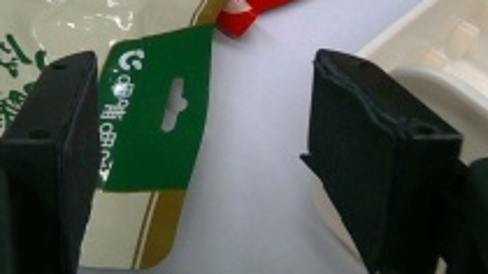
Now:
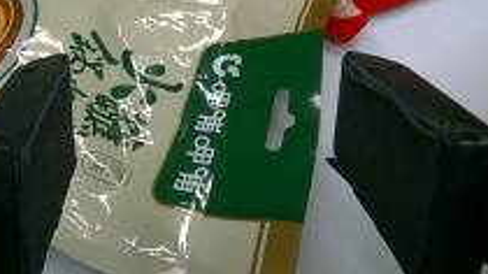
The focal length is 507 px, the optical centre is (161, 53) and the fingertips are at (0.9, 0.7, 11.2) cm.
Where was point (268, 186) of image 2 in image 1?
[160, 162]
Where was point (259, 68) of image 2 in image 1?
[159, 61]
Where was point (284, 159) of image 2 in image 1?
[176, 138]
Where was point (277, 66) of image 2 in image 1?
[174, 57]
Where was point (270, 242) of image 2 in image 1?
[157, 208]
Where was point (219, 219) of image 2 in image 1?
[117, 193]
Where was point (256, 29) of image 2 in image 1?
[158, 26]
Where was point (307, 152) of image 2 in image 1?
[196, 131]
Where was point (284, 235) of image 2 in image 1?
[169, 201]
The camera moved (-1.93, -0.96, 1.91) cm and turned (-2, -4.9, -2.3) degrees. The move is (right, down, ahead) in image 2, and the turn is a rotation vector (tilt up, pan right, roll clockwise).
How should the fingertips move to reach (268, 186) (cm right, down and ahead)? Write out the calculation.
Match in image 1: (160, 162)
Lens distortion: small
With the camera's turn undone = (160, 162) rotated by (2, 4.9, 2.3) degrees = (199, 145)
Shift in x = 199 - 268 = -69 px
Pixels from centre = 199 - 161 = 38 px
Depth = (focal length × move right - pixels from centre × move ahead) / shift = (507 × (-1.93) - 38 × 1.91) / (-69) = (-978.51 - 72.58) / (-69) = -1051.09 / (-69) = 15.2 cm
Right of the camera = (x - centre x) × depth / focal length = (268 - 161) × 15.2 / 507 = 3.2 cm
Down from the camera = (y - centre y) × depth / focal length = (186 - 53) × 15.2 / 507 = 4.0 cm
From the fingertips = (right, down, depth) - fingertips = (3.2, 4.0, 15.2) - (0.9, 0.7, 11.2) = (2.3, 3.3, 4.0) cm
Between the fingers? no
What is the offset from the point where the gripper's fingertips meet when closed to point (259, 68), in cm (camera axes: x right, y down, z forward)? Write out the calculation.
Match in image 1: (159, 61)
Lens distortion: small
With the camera's turn undone = (159, 61) rotated by (2, 4.9, 2.3) degrees = (202, 44)
Shift in x = 202 - 259 = -57 px
Pixels from centre = 202 - 161 = 41 px
Depth = (focal length × move right - pixels from centre × move ahead) / shift = (507 × (-1.93) - 41 × 1.91) / (-57) = (-978.51 - 78.31) / (-57) = -1056.82 / (-57) = 18.5 cm
Right of the camera = (x - centre x) × depth / focal length = (259 - 161) × 18.5 / 507 = 3.6 cm
Down from the camera = (y - centre y) × depth / focal length = (68 - 53) × 18.5 / 507 = 0.5 cm
From the fingertips = (right, down, depth) - fingertips = (3.6, 0.5, 18.5) - (0.9, 0.7, 11.2) = (2.7, -0.2, 7.3) cm
Between the fingers? no
